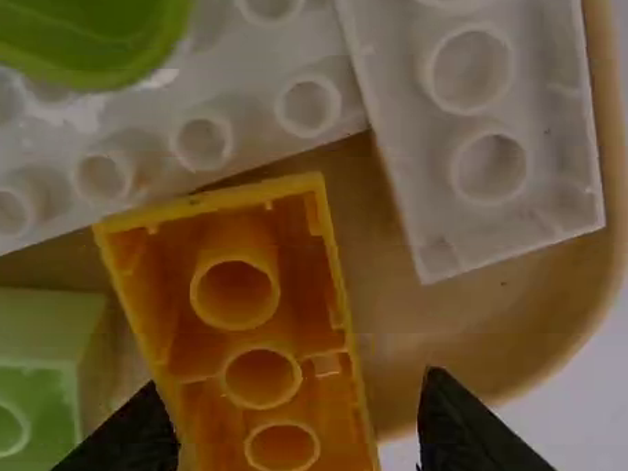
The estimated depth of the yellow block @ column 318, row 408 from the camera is 95 millimeters.
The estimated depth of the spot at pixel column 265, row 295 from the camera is 81 millimeters.
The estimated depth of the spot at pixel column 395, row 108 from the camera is 80 millimeters.
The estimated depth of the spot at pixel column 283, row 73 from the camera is 77 millimeters.
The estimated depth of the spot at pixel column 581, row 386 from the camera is 127 millimeters.
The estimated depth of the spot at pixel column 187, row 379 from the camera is 82 millimeters.
